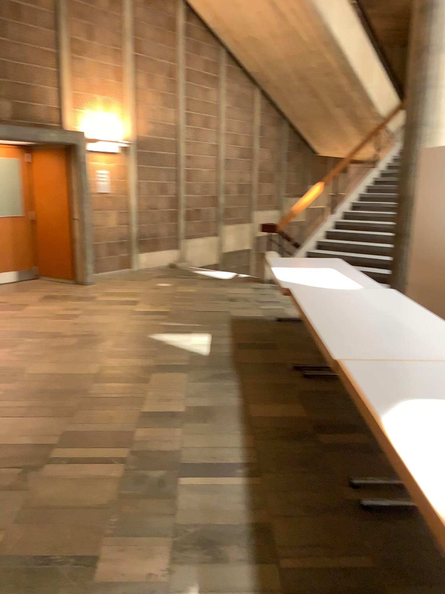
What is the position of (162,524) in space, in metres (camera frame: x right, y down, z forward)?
(-0.27, 1.08, 2.28)

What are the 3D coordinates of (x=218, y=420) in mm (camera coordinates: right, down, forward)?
(-25, 867, 3303)

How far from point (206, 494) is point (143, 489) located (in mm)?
323

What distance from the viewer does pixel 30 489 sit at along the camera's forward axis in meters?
2.52

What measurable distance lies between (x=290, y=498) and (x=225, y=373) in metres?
1.69

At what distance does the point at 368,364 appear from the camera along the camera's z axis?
228 cm

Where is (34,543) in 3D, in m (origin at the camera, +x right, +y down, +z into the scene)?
(-0.81, 1.10, 2.15)

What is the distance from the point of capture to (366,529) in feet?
7.44

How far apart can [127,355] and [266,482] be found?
2.21 m

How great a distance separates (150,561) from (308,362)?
2.59 meters

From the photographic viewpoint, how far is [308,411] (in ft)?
11.3

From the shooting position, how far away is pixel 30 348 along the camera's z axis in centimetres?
461

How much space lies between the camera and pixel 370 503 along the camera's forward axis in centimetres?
244

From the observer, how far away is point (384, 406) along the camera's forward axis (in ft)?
6.03

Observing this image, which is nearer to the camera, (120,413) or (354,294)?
(120,413)

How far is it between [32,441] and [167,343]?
197 centimetres

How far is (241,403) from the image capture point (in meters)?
3.55

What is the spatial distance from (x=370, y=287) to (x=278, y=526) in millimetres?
2377

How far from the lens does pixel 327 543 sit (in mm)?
2178
